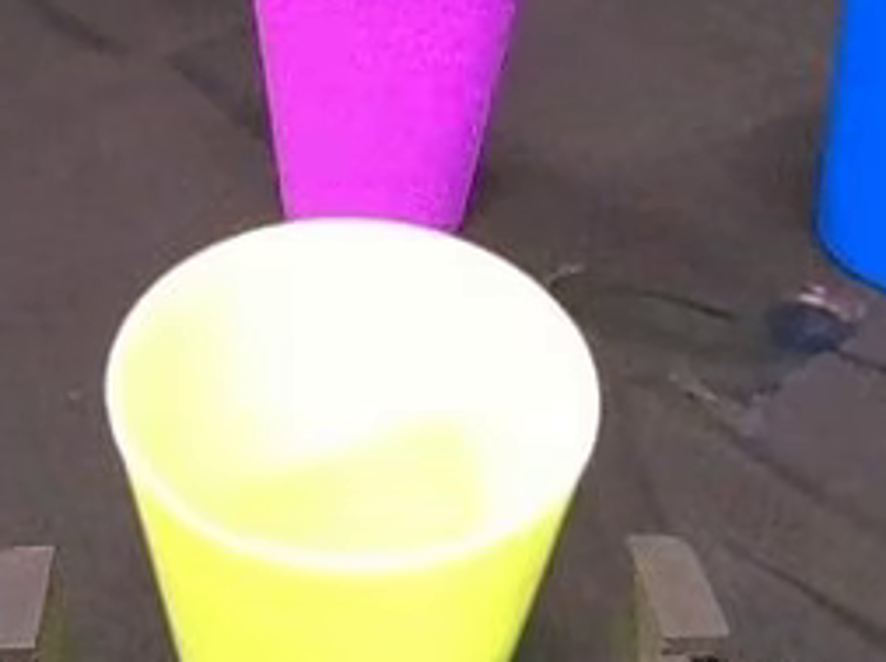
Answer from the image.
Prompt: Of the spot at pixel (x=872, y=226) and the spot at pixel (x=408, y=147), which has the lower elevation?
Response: spot at pixel (x=872, y=226)

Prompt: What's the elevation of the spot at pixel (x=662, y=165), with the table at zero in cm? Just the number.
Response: 0.0

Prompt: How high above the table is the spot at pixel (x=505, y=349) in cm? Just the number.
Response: 7.5

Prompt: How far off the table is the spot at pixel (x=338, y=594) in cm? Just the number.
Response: 7.8

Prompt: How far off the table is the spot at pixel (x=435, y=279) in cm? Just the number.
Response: 7.9

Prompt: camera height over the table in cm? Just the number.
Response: 21.2

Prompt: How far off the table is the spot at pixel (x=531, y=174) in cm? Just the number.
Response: 0.0

